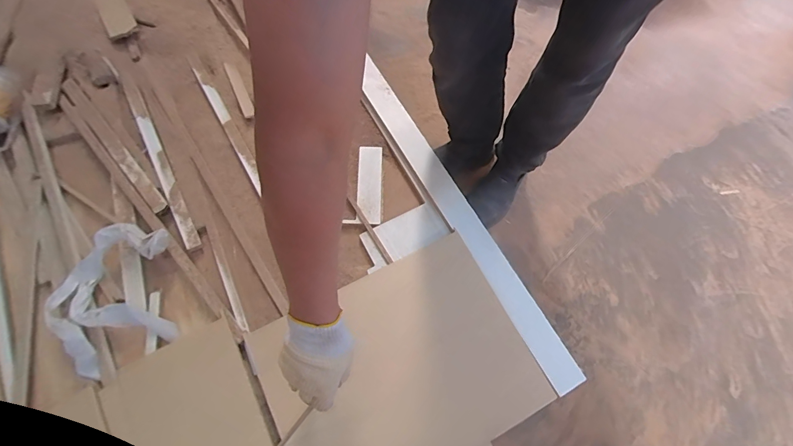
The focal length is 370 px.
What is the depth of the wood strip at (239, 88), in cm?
88.4
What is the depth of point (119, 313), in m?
0.634
